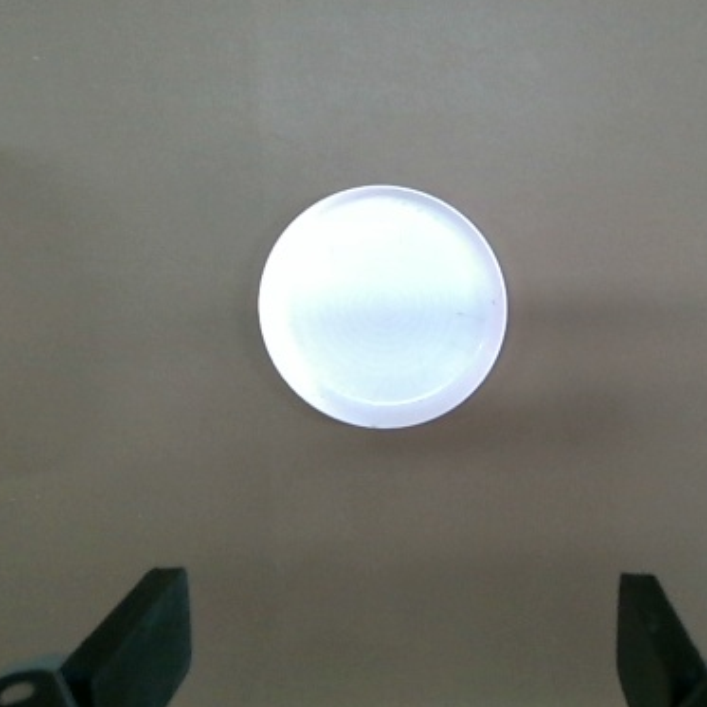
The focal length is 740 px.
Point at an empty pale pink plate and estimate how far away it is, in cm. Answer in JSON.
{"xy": [385, 304], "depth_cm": 56.2}
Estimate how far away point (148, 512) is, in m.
0.597
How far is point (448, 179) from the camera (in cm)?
54.7
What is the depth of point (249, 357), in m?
0.572
